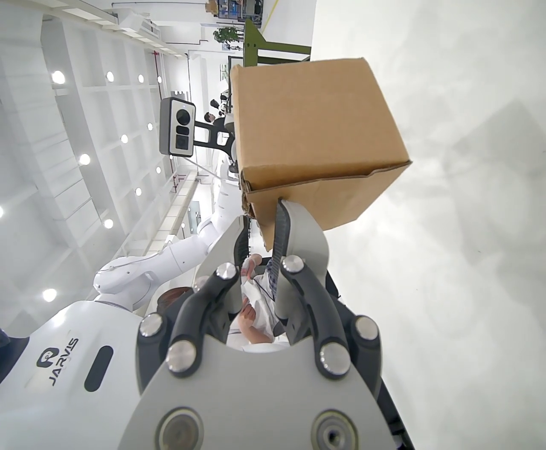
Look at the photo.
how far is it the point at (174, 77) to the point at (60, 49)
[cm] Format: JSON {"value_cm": 327.7}
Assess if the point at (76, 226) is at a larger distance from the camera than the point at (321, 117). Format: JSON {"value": true}
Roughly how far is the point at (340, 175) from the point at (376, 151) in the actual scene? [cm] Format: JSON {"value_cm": 2.4}
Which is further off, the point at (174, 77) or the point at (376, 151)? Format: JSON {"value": "point at (174, 77)"}
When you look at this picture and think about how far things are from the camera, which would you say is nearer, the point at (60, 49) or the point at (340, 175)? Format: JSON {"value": "point at (340, 175)"}
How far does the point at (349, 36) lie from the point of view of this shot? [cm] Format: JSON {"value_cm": 33.1}
